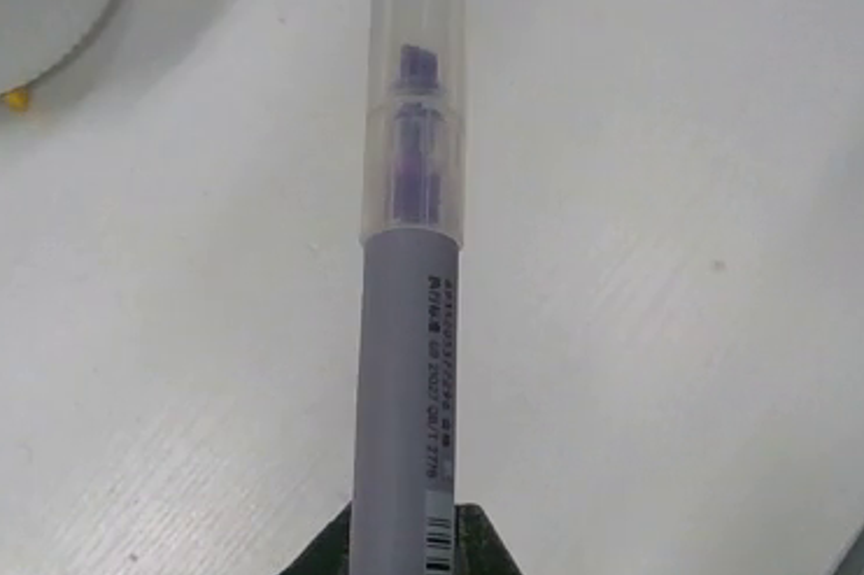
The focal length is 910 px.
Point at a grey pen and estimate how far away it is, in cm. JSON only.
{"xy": [401, 564], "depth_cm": 9.5}
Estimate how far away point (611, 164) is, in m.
0.340
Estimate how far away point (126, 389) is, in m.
0.331
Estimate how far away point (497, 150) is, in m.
0.343
